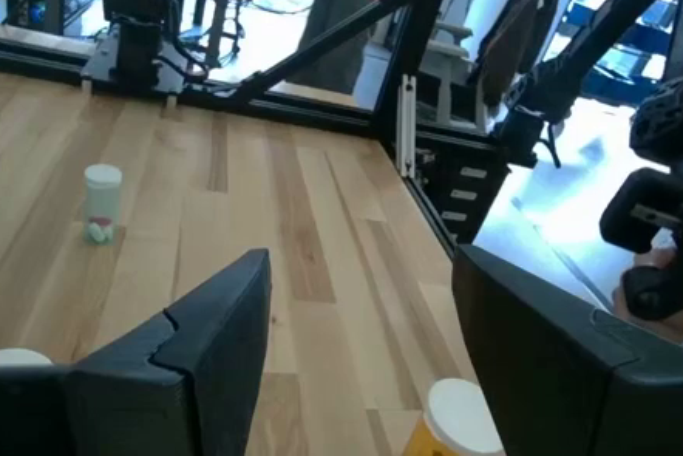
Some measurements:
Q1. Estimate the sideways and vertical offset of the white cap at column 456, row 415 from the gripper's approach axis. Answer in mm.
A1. right 64 mm, down 150 mm

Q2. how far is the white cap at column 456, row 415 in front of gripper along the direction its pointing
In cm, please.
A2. 10.9 cm

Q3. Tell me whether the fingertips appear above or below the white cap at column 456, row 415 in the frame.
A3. above

